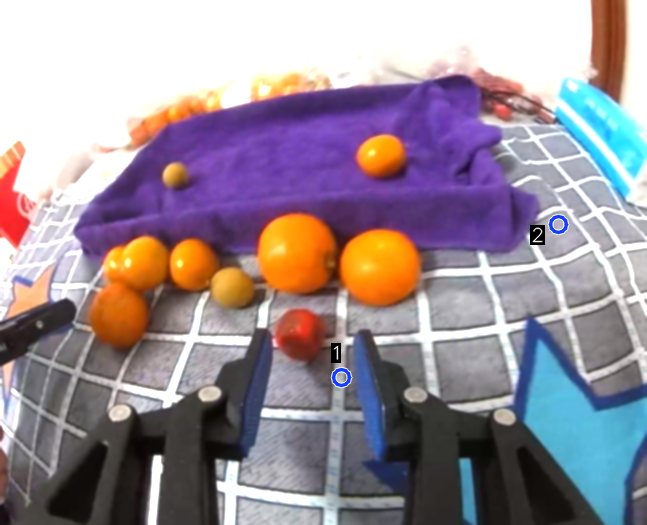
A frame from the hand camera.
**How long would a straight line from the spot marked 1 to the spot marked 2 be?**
around 173 millimetres

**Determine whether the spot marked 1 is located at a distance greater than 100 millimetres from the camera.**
yes

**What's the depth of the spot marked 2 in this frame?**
around 158 millimetres

